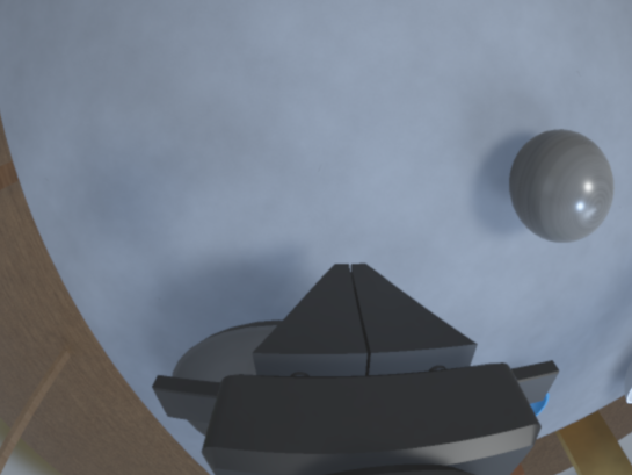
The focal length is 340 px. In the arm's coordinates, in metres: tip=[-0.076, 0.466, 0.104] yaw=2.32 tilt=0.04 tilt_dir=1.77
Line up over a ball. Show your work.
Ball: pixel (561, 186)
Where the gripper would land: (339, 216)
Error right in the picture ≈ 0.111 m
Error up in the picture ≈ 0.040 m
Picture right, in the arm's axes = (cos(yaw), sin(yaw)) = (cos(2.32), sin(2.32)) = (-0.681, 0.732)
Picture up, in the arm's axes = (-sin(yaw), cos(yaw)) = (-0.732, -0.681)
Move = error right × picture right + error up × picture up = 0.111 × (-0.681, 0.732) + 0.040 × (-0.732, -0.681) = (-0.105, 0.054) m
New position = tip + move = (-0.076, 0.466) + (-0.105, 0.054) = (-0.181, 0.520) m
Distance to move = √((-0.105)² + 0.054²) = 0.118 m
Already lined up (within 0.02 m)? 0.118 ≥ 0.02, so no
